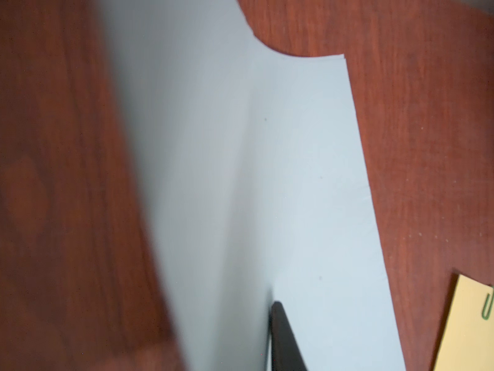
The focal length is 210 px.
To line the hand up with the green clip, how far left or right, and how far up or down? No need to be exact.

Move 191 millimetres to the right and 85 millimetres down to align with the green clip.

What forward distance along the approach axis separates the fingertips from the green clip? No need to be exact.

About 54 millimetres along the axis.

